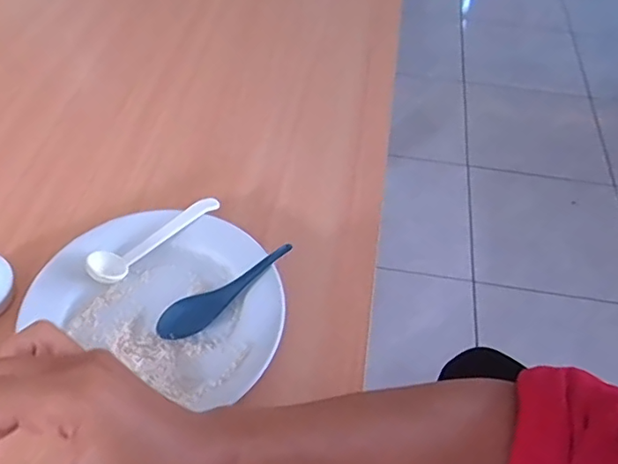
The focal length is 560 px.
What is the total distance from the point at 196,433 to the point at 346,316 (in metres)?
0.163

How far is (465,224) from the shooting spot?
1.373m

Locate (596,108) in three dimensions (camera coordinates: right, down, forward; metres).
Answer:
(0.911, -0.390, 1.781)

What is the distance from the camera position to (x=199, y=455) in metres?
0.233

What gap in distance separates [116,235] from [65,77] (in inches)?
8.03

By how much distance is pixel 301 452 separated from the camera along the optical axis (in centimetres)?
26.5

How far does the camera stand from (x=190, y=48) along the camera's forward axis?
0.557 m

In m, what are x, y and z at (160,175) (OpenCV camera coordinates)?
(-0.122, -0.047, 0.457)

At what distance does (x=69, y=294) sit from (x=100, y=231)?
0.050 metres

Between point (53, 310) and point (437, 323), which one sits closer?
point (53, 310)

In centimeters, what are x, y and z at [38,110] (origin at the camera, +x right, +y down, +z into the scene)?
(-23.4, -10.5, 48.1)

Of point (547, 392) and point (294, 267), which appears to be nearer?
point (547, 392)

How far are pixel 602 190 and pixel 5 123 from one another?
56.96 inches

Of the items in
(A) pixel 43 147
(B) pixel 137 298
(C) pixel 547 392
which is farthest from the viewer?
(A) pixel 43 147

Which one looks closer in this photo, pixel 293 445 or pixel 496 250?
pixel 293 445

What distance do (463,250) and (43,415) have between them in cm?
122.4

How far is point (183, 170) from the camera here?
0.461 metres

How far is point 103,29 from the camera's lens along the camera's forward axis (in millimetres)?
558

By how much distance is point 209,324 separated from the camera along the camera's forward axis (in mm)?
360

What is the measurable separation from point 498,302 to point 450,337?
6.37 inches

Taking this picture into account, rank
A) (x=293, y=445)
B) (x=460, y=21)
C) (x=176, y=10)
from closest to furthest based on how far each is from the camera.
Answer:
(x=293, y=445) < (x=176, y=10) < (x=460, y=21)

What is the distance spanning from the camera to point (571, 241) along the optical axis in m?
1.381

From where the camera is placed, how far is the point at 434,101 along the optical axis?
71.11 inches
